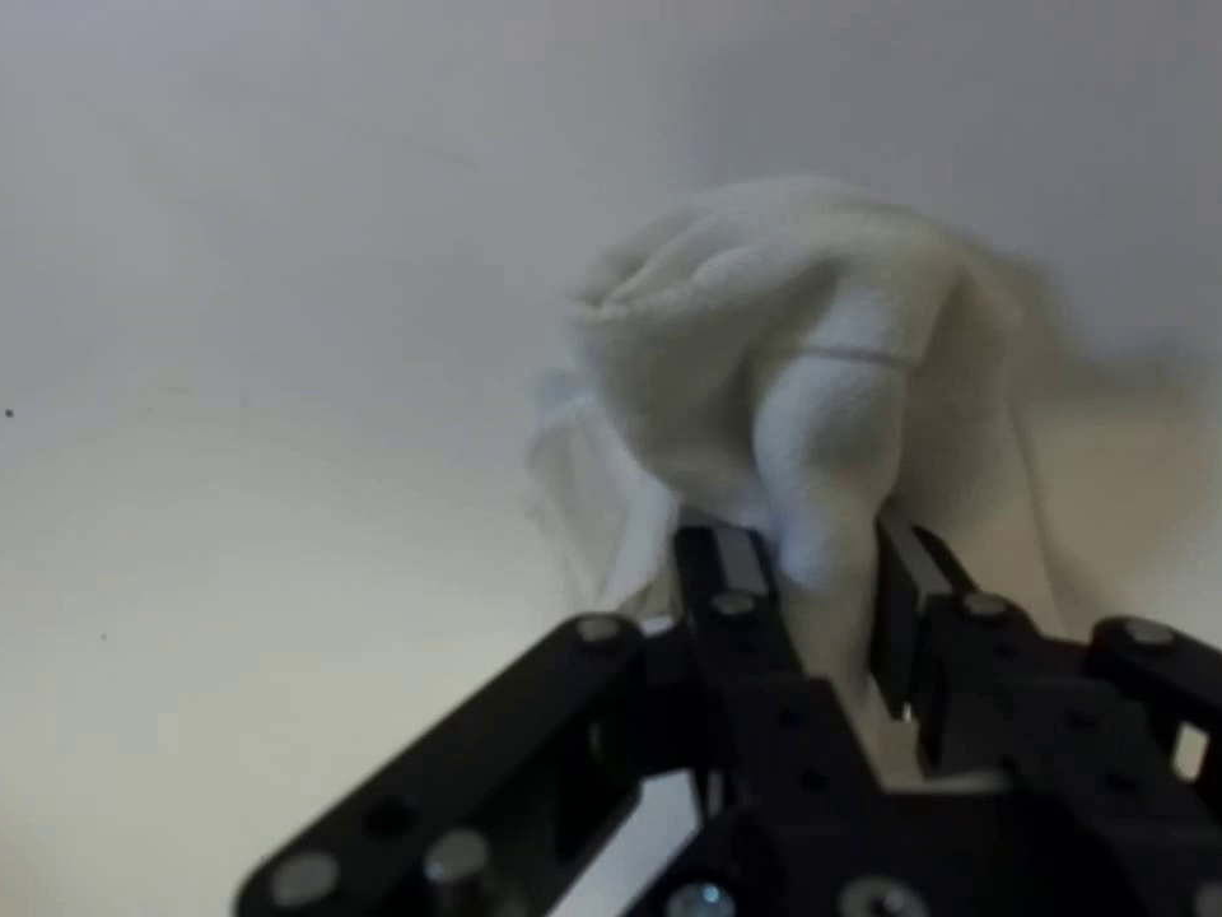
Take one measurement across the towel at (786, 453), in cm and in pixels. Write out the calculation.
Actual span ~ 9.3 cm
Endpoints: (533, 487), (1013, 424)
Apparent span = sqrt((1013 - 533)**2 + (487 - 424)**2) = 484 px
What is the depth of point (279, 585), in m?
0.224
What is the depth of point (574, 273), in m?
0.181
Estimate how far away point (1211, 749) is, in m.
0.111
